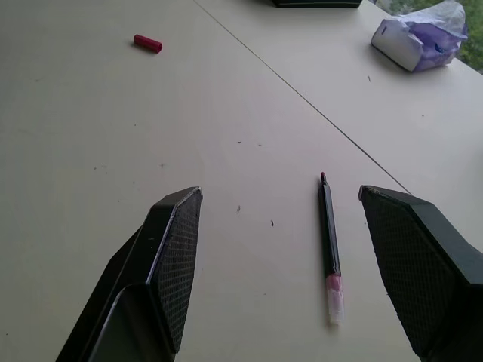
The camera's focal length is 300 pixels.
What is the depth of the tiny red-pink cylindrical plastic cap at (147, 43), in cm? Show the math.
Actual size ≈ 3.6 cm
Edges: (134, 38), (160, 48)
Apparent size = √((160 - 134)² + (48 - 38)²) = 28 px
Depth = focal length · actual size / apparent size = 300 · 3.6 / 28 = 38.6 cm
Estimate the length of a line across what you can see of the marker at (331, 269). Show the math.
Actual size ≈ 13.2 cm
Edges: (321, 176), (338, 323)
Apparent size = √((338 - 321)² + (323 - 176)²) = 148 px
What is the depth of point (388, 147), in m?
0.353
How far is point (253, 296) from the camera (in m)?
0.212
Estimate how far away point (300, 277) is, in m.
0.230
